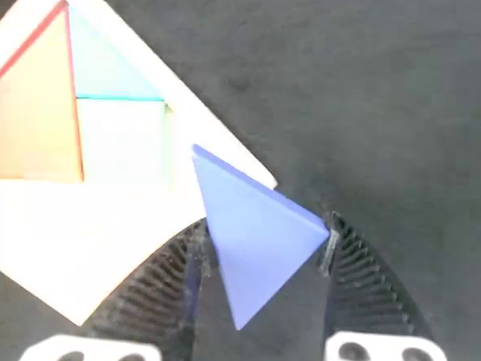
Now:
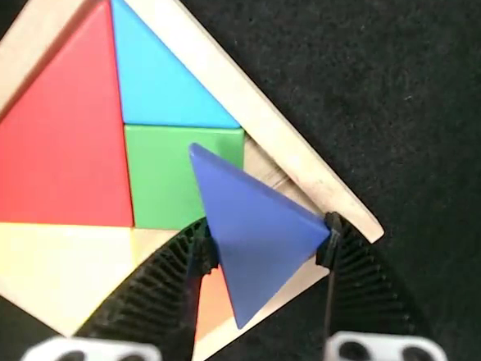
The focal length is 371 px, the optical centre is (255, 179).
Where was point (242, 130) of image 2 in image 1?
[163, 103]
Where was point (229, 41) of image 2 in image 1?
[152, 42]
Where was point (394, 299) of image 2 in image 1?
on the gripper
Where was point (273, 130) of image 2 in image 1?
[187, 104]
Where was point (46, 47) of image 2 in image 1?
[17, 46]
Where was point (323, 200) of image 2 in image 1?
[229, 158]
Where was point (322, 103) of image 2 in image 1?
[222, 86]
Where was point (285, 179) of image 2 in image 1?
hidden
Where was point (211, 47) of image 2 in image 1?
[137, 44]
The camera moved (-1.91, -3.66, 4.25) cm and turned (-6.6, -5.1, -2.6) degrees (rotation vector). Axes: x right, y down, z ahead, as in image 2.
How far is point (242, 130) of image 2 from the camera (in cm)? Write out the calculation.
Same point in image 1: (163, 103)
Lens distortion: small
With the camera's turn undone = (163, 103) rotated by (6.6, 5.1, 2.6) degrees = (200, 56)
Disparity in y = 56 − 130 = -74 px
Pixels from centre = 56 − 179 = -123 px
Depth = (focal length × move down − pixels from centre × move ahead) / disparity = (371 × (-3.66) − (-123) × 4.25) / (-74) = (-1357.86 − (-522.75)) / (-74) = -835.11 / (-74) = 11.3 cm
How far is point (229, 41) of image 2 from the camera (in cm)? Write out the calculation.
Same point in image 1: (152, 42)
Lens distortion: small
With the camera's turn undone = (152, 42) rotated by (6.6, 5.1, 2.6) degrees = (190, -10)
Disparity in y = -10 − 41 = -51 px
Pixels from centre = -10 − 179 = -189 px
Depth = (focal length × move down − pixels from centre × move ahead) / disparity = (371 × (-3.66) − (-189) × 4.25) / (-51) = (-1357.86 − (-803.25)) / (-51) = -554.61 / (-51) = 10.9 cm
